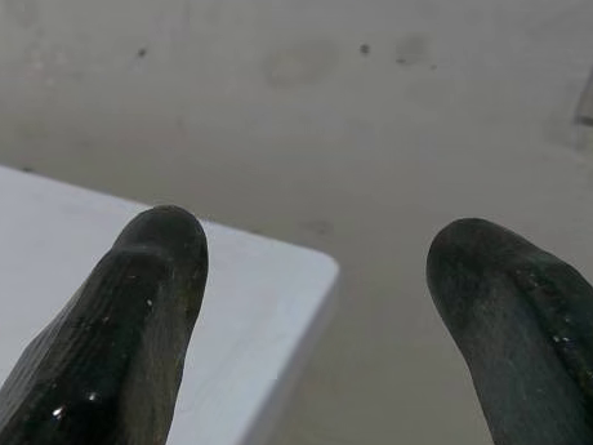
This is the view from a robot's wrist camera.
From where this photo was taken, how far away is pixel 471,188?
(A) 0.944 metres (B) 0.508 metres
(B) 0.508 metres
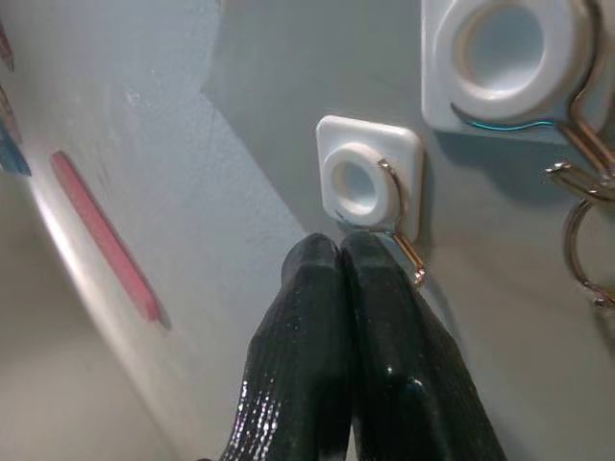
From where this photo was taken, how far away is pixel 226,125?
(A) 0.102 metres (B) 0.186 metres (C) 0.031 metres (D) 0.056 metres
(B) 0.186 metres
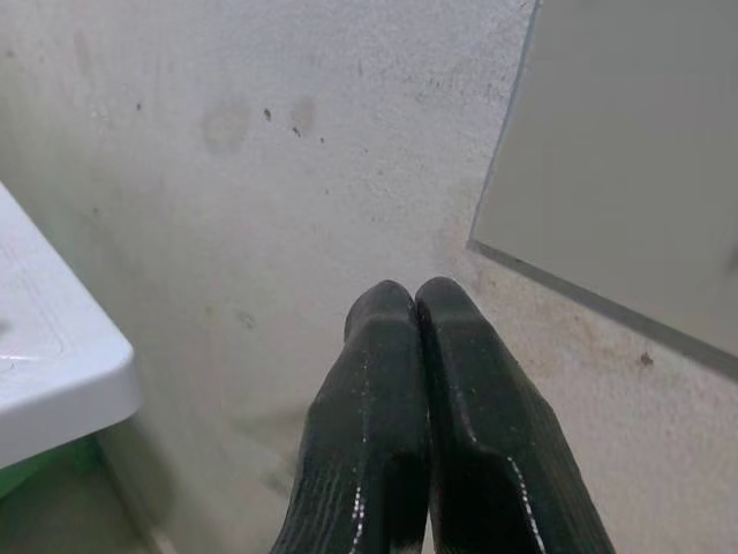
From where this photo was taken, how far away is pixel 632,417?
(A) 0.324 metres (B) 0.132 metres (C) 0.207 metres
(C) 0.207 metres
